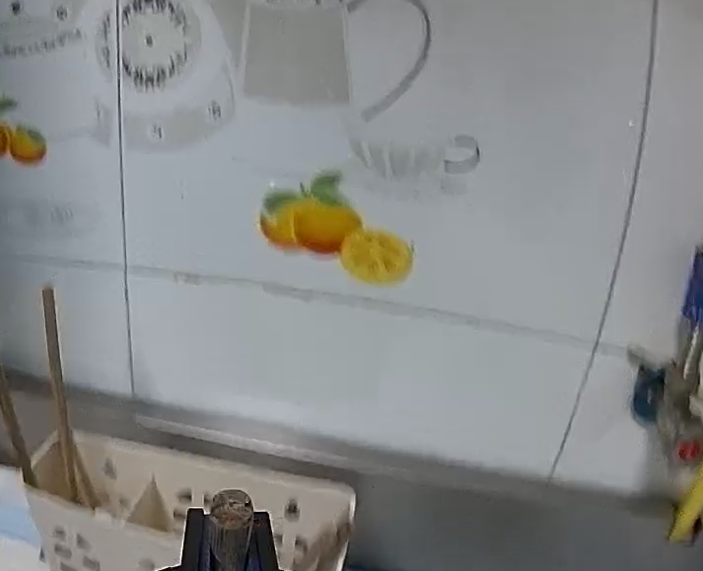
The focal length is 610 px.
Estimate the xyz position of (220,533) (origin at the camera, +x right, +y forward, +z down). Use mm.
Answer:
(-25, 109, 48)

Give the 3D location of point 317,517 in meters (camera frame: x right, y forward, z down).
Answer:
(-0.017, 0.345, 0.138)

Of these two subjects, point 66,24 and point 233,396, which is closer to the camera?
point 66,24

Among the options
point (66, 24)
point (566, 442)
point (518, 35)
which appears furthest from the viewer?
point (566, 442)

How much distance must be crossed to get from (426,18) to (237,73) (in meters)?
0.12

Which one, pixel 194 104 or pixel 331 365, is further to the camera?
pixel 331 365

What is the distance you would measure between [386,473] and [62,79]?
1.173 ft

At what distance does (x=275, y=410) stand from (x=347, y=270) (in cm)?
12.5

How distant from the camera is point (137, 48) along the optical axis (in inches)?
14.07

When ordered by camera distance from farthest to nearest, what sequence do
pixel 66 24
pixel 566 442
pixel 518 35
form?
pixel 566 442
pixel 66 24
pixel 518 35

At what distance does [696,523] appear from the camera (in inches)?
15.63

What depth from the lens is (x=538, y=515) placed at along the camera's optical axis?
0.41m

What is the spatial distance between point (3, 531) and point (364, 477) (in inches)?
12.32

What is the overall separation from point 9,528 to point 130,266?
0.841 feet

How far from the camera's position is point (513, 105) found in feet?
1.12

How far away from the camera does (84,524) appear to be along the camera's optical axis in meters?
0.30

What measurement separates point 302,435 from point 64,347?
0.677ft

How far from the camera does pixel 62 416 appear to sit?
0.34 metres

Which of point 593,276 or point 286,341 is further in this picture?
point 286,341

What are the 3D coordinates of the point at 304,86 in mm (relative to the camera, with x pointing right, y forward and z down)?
(-24, 355, -121)

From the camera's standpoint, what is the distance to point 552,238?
0.37 m

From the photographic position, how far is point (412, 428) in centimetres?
42.8

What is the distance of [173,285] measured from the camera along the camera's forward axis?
0.42 m
